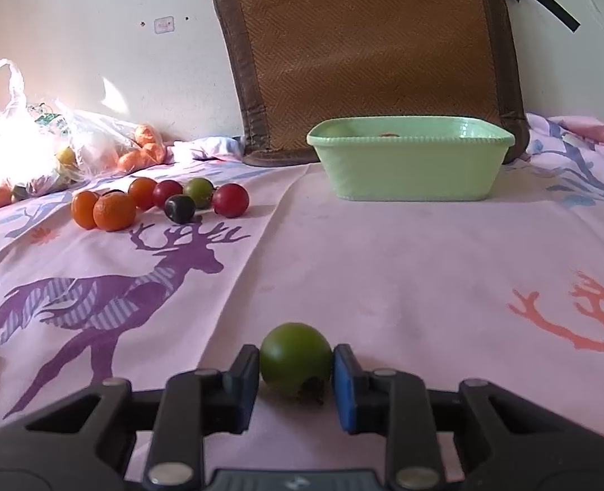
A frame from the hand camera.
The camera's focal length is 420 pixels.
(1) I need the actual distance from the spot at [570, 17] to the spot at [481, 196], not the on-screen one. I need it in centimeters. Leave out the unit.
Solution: 37
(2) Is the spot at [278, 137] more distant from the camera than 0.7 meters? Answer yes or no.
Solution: No.
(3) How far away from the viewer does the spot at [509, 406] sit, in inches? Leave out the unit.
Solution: 3
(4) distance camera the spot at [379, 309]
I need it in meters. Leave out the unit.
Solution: 0.19
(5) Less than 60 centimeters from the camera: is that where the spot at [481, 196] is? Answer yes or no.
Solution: Yes.
